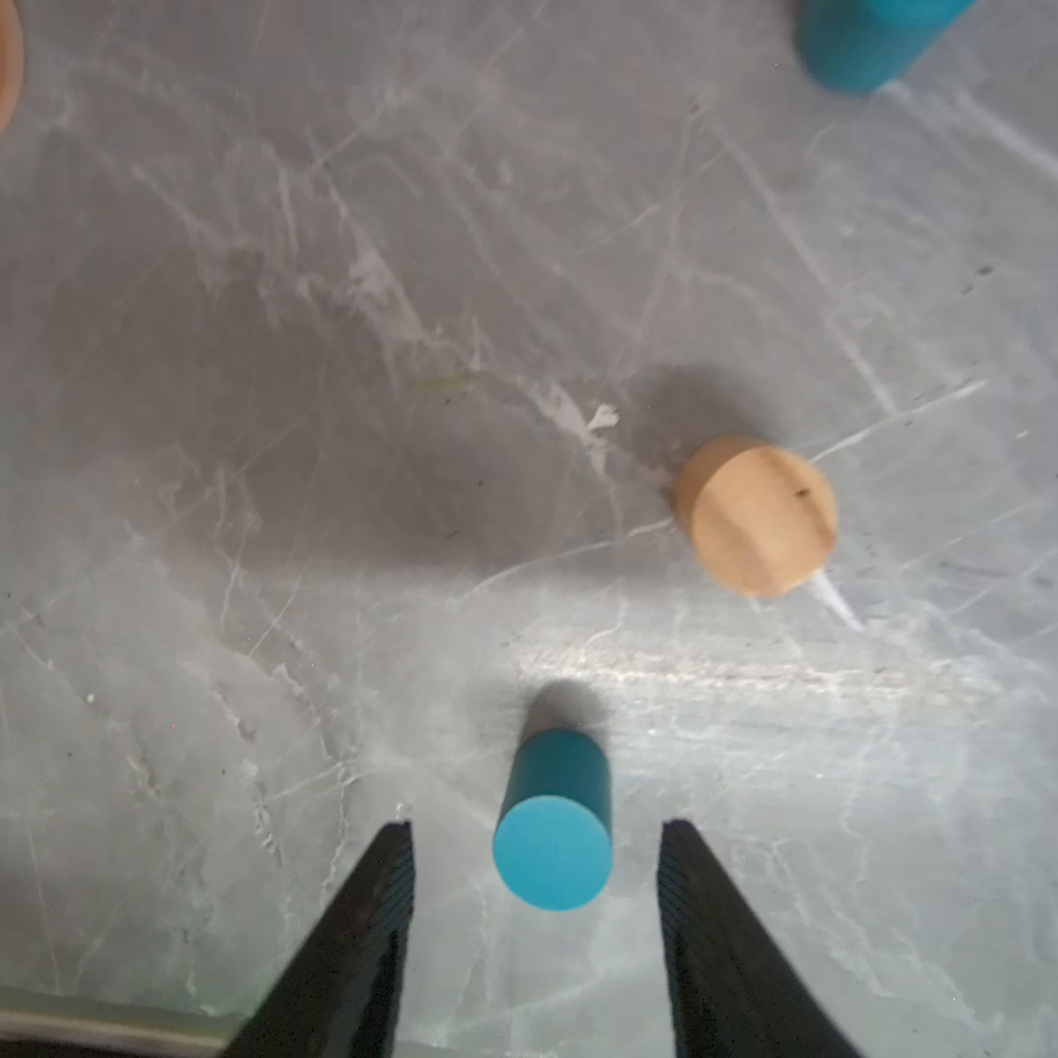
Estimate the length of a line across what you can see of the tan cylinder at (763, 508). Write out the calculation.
Physical size ≈ 3.0 cm
Edges: (693, 549), (823, 474)
Size in pixels = √((823 − 693)² + (549 − 474)²) = 150 px
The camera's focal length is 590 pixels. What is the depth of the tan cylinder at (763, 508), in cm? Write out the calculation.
Distance = focal length × physical size ÷ size in pixels = 590 × 3.0 ÷ 150 = 11.8 cm
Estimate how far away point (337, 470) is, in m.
0.167
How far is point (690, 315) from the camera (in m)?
0.148
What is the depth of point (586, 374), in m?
0.154
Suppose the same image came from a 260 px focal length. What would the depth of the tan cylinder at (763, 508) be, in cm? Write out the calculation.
Distance = focal length × physical size ÷ size in pixels = 260 × 3.0 ÷ 150 = 5.2 cm
